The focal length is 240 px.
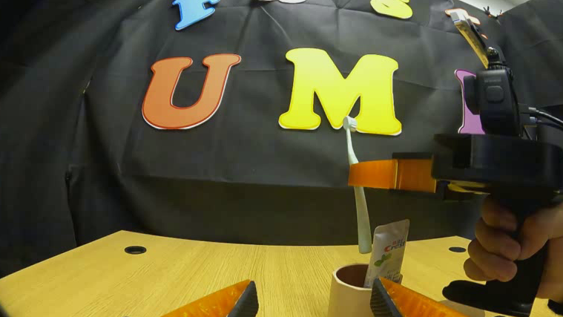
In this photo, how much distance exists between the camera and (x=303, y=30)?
0.66 metres

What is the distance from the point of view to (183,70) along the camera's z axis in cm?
64.9

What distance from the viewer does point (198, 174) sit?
0.59 m

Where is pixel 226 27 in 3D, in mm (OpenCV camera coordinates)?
(-204, -509, 685)

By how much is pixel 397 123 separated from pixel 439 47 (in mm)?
443

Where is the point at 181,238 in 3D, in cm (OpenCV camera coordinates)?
(-28.4, 23.7, 57.9)

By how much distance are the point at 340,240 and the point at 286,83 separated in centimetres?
51.1

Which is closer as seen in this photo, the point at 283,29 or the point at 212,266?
the point at 212,266

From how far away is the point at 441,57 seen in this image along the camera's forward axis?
0.64m

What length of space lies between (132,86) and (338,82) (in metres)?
0.63

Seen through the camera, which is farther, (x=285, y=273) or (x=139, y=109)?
(x=139, y=109)

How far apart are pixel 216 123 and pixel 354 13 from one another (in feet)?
2.11

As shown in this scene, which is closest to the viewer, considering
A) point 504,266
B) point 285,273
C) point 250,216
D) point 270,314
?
point 504,266

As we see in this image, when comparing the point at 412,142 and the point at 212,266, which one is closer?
the point at 212,266

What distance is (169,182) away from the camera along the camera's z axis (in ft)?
1.93

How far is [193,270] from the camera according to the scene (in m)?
0.37

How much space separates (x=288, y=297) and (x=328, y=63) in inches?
25.88

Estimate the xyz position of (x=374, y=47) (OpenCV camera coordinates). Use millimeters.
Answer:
(278, -418, 652)

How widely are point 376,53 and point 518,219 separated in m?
0.72

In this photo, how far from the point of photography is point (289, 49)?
2.120 feet

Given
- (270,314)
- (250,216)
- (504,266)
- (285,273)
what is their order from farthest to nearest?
(250,216)
(285,273)
(270,314)
(504,266)

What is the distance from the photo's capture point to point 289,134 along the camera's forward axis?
61.0 centimetres

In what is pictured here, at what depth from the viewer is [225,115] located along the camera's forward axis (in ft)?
2.04
